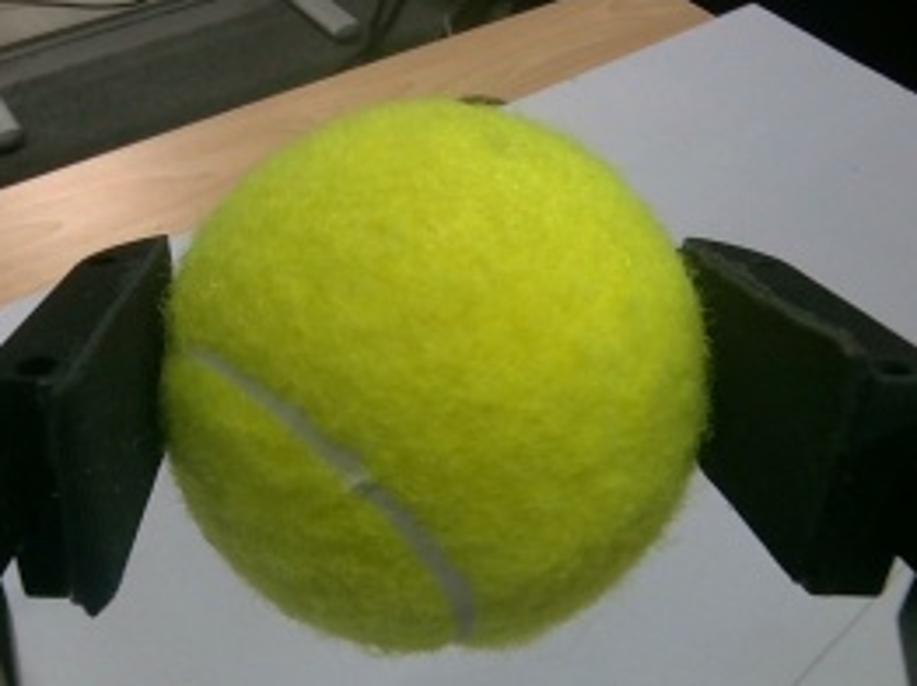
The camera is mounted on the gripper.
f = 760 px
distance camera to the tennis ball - 80 millimetres
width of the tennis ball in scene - 67 millimetres
